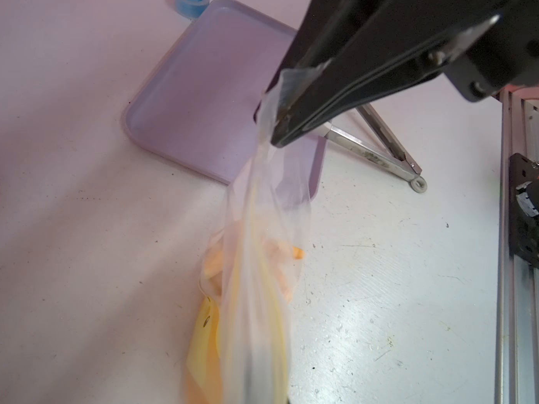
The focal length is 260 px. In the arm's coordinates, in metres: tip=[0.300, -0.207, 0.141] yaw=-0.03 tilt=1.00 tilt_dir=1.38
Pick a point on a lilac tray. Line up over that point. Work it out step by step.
Lilac tray: pixel (190, 114)
Going straight down, the gripper lands at: (217, 370)
Error right in the image: about -0.052 m
Error up in the image: about 0.252 m
Image right, in the arm's axes = (cos(yaw), sin(yaw)) = (cos(-0.03), sin(-0.03)) = (1.000, -0.030)
Image up, in the arm's axes = (-sin(yaw), cos(yaw)) = (0.030, 1.000)
Move = error right * image right + error up * image up = -0.052 * (1.000, -0.030) + 0.252 * (0.030, 1.000) = (-0.044, 0.254) m
New position = tip + move = (0.300, -0.207) + (-0.044, 0.254) = (0.256, 0.047) m
Distance to move = sqrt((-0.044)^2 + 0.254^2) = 0.258 m
Lined up before moving (within 0.02 m)? 0.258 >= 0.02, so no
